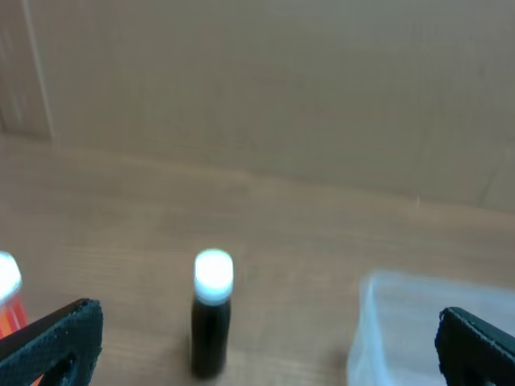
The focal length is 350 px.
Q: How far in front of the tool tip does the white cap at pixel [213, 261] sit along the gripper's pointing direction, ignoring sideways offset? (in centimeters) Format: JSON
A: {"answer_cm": 15.2}
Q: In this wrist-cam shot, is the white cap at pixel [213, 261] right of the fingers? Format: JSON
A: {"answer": false}
